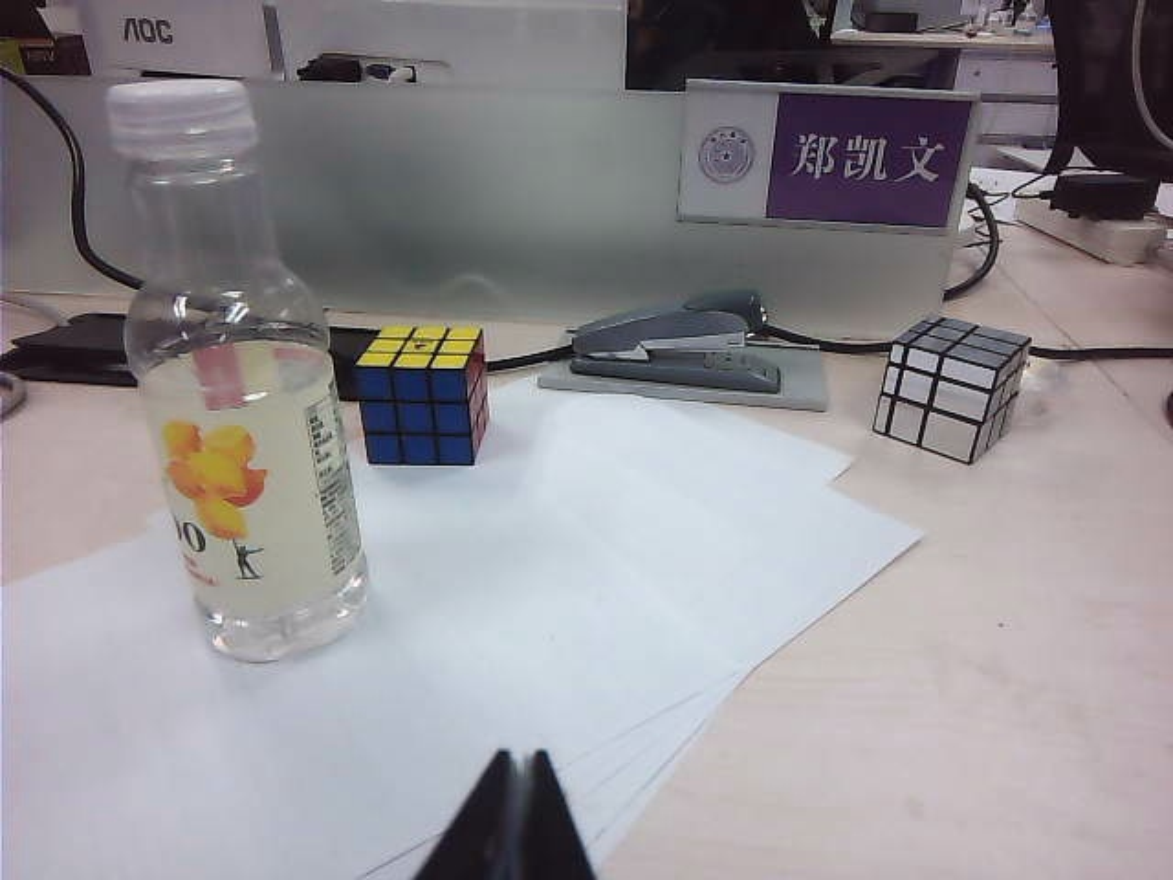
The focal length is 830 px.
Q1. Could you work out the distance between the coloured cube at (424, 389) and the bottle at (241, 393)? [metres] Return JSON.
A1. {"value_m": 0.159}

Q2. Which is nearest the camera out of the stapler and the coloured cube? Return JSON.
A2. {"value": "coloured cube"}

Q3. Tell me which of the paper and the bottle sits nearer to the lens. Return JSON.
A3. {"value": "bottle"}

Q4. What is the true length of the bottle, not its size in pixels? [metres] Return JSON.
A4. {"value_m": 0.201}

